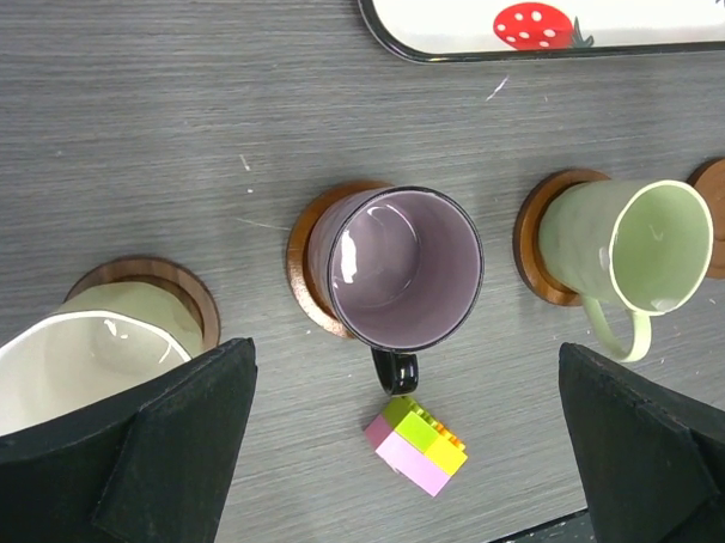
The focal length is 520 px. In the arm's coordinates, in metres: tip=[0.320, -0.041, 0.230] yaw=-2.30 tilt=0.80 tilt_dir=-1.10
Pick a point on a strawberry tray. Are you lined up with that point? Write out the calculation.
Strawberry tray: at (437, 29)
Where the gripper would land, going straight down: (323, 289)
Gap right in the picture ≈ 0.096 m
Gap up in the picture ≈ 0.162 m
Picture right, in the arm's axes = (cos(yaw), sin(yaw)) = (cos(-2.30), sin(-2.30)) = (-0.666, -0.746)
Picture up, in the arm's axes = (-sin(yaw), cos(yaw)) = (0.746, -0.666)
Move = gap right · picture right + gap up · picture up = 0.096 · (-0.666, -0.746) + 0.162 · (0.746, -0.666) = (0.057, -0.180) m
Goal = tip + move = (0.320, -0.041) + (0.057, -0.180) = (0.377, -0.221) m
Distance to move = √(0.057² + (-0.180)²) = 0.189 m
Lined up (within 0.02 m)? 0.189 ≥ 0.02, so no
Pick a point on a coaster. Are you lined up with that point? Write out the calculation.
Coaster: at (553, 292)
Where the gripper would land, going straight down: (323, 289)
Gap right in the picture ≈ 0.200 m
Gap up in the picture ≈ -0.024 m
Picture right, in the arm's axes = (cos(yaw), sin(yaw)) = (cos(-2.30), sin(-2.30)) = (-0.666, -0.746)
Picture up, in the arm's axes = (-sin(yaw), cos(yaw)) = (0.746, -0.666)
Move = gap right · picture right + gap up · picture up = 0.200 · (-0.666, -0.746) + (-0.024) · (0.746, -0.666) = (-0.151, -0.133) m
Goal = tip + move = (0.320, -0.041) + (-0.151, -0.133) = (0.169, -0.174) m
Distance to move = √((-0.151)² + (-0.133)²) = 0.201 m
Lined up (within 0.02 m)? 0.201 ≥ 0.02, so no
